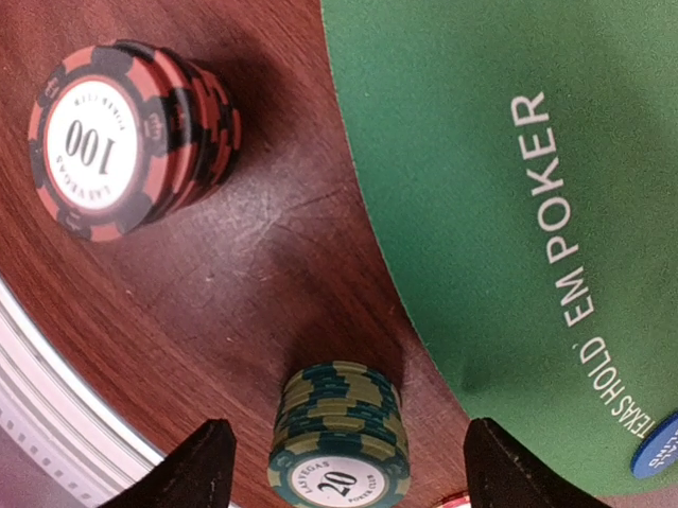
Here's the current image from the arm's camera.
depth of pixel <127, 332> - 0.111 meters
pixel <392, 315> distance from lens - 0.101 meters
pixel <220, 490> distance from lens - 0.086 meters
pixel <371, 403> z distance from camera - 0.091 meters
